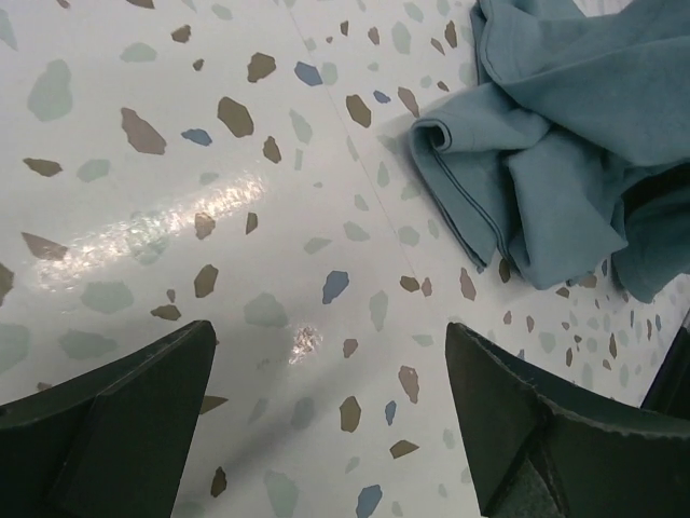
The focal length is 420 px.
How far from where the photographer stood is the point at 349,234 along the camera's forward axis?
0.693ft

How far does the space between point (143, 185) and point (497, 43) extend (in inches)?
10.46

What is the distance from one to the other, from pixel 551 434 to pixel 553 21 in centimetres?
33.6

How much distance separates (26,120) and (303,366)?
138mm

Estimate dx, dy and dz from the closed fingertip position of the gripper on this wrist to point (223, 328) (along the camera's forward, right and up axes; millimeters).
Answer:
(21, -44, -2)

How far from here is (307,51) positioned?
21.3 centimetres

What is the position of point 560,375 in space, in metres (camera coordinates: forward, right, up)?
(0.295, 0.147, -0.079)

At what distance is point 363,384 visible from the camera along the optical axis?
7.99 inches

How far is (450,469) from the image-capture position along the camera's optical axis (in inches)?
8.87

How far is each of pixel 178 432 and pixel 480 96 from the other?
0.822ft

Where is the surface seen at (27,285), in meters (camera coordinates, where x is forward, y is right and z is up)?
(0.136, -0.106, -0.007)

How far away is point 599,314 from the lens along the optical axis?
338 millimetres

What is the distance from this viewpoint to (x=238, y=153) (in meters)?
0.18

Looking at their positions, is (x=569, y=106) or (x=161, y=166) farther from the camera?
(x=569, y=106)

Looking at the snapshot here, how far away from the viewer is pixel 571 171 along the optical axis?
0.26 m

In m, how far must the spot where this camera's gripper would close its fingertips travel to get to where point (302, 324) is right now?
0.04

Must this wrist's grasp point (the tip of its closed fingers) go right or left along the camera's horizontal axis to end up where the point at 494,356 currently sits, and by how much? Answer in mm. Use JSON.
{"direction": "right", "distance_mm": 45}

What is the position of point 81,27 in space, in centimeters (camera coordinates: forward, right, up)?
(15.6, -10.1, 8.8)

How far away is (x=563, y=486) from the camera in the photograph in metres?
0.07

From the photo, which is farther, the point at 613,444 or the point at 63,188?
the point at 63,188

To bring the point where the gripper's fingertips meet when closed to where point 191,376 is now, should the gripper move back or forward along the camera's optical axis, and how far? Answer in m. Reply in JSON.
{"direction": "back", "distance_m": 0.022}

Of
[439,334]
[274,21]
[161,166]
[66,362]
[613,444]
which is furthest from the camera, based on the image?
[439,334]

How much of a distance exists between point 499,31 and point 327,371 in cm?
27.1

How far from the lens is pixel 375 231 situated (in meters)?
0.22

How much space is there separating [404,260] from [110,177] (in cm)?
14.3

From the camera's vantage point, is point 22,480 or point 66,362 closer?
point 22,480

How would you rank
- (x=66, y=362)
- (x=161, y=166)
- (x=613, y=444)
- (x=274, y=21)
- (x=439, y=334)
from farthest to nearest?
1. (x=439, y=334)
2. (x=274, y=21)
3. (x=161, y=166)
4. (x=66, y=362)
5. (x=613, y=444)
